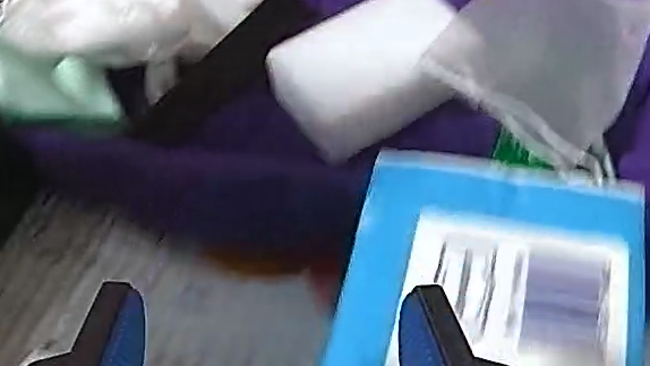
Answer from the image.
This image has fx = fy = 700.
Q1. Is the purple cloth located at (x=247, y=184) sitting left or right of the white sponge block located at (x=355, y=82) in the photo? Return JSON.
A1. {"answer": "left"}

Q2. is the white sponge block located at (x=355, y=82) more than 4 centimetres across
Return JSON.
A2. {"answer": true}

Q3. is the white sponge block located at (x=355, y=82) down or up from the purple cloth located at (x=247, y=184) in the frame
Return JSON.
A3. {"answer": "up"}

